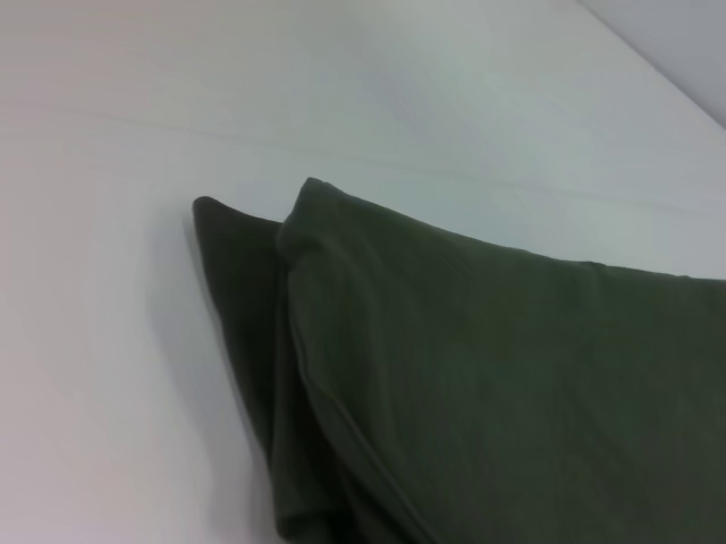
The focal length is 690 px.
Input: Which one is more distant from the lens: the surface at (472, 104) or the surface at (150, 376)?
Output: the surface at (472, 104)
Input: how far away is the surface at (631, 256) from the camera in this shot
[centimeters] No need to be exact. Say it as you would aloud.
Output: fifty centimetres
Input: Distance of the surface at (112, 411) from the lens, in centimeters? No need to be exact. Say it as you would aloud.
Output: twenty-two centimetres
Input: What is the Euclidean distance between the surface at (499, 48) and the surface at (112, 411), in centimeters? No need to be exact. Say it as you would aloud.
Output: sixty-four centimetres
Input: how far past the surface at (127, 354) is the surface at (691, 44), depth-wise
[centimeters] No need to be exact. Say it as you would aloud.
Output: seventy-four centimetres
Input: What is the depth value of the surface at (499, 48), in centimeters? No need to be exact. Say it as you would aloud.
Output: seventy-five centimetres
